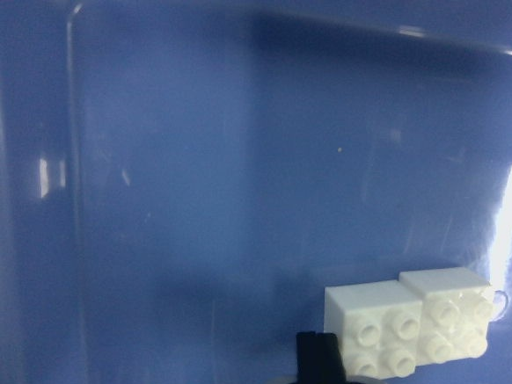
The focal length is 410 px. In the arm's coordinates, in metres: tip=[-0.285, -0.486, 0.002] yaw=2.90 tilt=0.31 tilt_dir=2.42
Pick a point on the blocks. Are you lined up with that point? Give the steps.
Blocks: pixel (405, 329)
Where the gripper would land: (308, 346)
Gap right in the image ≈ 0.031 m
Gap up in the image ≈ 0.014 m
Image right, in the arm's axes = (cos(yaw), sin(yaw)) = (cos(2.90), sin(2.90)) = (-0.971, 0.239)
Image up, in the arm's axes = (-sin(yaw), cos(yaw)) = (-0.239, -0.971)
Move = gap right × image right + gap up × image up = 0.031 × (-0.971, 0.239) + 0.014 × (-0.239, -0.971) = (-0.033, -0.006) m
Goal = tip + move = (-0.285, -0.486) + (-0.033, -0.006) = (-0.318, -0.492) m
Length of the move = √((-0.033)² + (-0.006)²) = 0.034 m
Lined up (within 0.02 m)? 0.034 ≥ 0.02, so no
